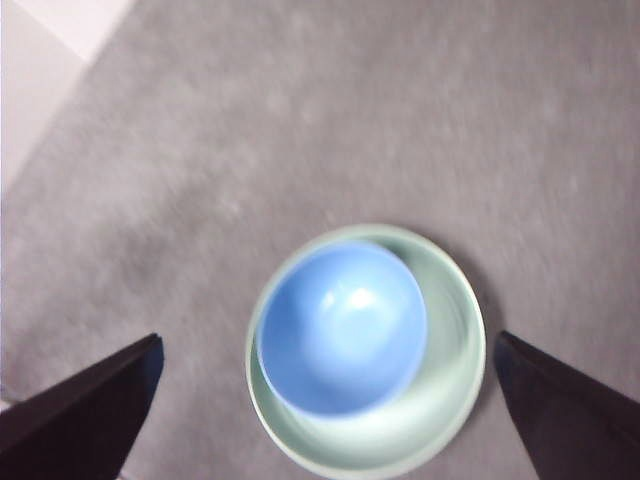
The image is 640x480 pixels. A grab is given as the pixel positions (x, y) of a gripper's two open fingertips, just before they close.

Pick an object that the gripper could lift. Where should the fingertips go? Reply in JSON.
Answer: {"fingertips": [[358, 234], [362, 292]]}

